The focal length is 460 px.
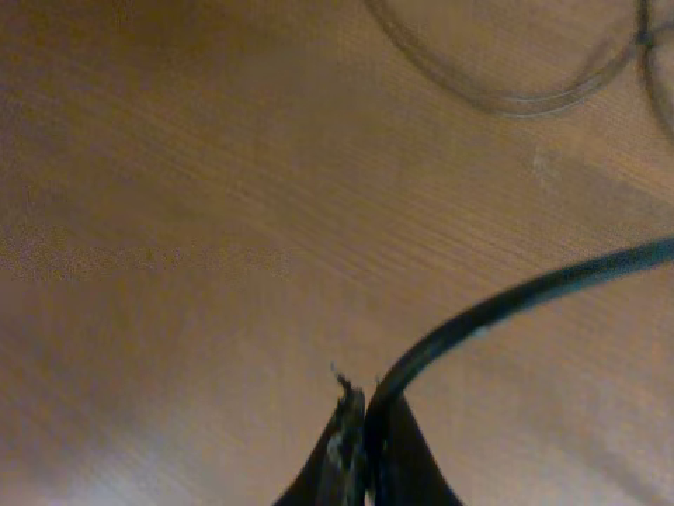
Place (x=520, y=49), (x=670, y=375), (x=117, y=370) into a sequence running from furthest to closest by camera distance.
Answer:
1. (x=117, y=370)
2. (x=520, y=49)
3. (x=670, y=375)

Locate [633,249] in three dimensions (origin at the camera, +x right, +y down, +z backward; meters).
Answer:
(0.149, -0.002, -0.215)

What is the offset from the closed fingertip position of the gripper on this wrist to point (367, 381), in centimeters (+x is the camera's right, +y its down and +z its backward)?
(0.7, 3.2, -13.8)

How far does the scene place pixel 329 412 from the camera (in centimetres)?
23.5

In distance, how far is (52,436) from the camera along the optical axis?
260mm

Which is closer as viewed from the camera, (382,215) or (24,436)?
(382,215)

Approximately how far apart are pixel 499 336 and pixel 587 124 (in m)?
0.12

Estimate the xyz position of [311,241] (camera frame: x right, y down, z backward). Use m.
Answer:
(-0.013, -0.006, -0.244)

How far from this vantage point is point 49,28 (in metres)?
0.28

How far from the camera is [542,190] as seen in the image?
0.738 feet

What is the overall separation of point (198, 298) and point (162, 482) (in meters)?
0.10

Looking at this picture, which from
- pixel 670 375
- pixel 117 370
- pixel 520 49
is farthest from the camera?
pixel 117 370

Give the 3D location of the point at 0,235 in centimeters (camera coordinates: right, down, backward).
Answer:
(-18.8, -1.0, -27.5)

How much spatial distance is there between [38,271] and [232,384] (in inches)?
5.01

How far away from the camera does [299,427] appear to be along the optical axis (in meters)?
0.24

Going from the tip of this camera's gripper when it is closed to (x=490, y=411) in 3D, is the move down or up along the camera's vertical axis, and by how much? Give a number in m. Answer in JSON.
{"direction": "down", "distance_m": 0.045}

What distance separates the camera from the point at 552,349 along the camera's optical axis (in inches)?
8.59

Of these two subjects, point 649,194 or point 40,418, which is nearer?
point 649,194

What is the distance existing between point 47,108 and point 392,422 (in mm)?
287

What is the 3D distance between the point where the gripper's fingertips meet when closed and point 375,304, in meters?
0.14

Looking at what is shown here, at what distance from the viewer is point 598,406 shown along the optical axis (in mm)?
212

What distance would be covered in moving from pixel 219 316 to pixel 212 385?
0.04m

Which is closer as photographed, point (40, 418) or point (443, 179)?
point (443, 179)

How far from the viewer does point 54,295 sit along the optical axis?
26.6 cm

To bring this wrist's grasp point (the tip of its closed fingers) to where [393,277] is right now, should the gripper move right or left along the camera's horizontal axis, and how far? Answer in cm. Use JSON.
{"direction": "right", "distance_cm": 2.1}

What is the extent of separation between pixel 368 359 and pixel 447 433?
0.05 meters

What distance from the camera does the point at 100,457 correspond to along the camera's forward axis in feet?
0.83
